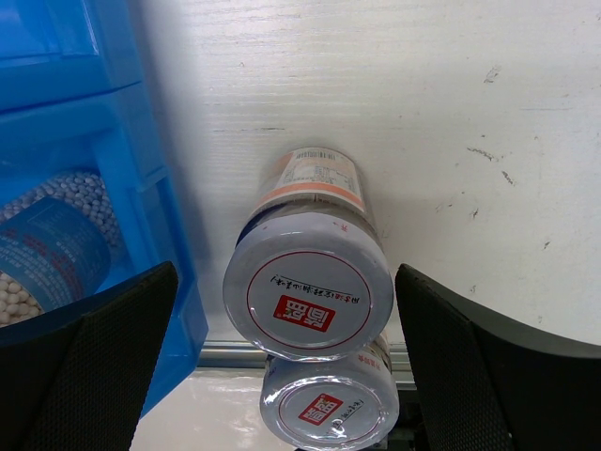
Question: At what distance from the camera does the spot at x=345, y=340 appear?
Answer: Roughly 14 centimetres.

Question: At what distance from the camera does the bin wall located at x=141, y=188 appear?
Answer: Roughly 16 centimetres.

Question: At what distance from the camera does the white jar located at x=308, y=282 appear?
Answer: Roughly 13 centimetres.

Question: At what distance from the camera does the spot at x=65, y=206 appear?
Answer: Roughly 17 centimetres.

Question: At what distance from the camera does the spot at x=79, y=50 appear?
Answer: Roughly 13 centimetres.

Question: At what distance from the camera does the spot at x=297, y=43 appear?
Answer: Roughly 18 centimetres.

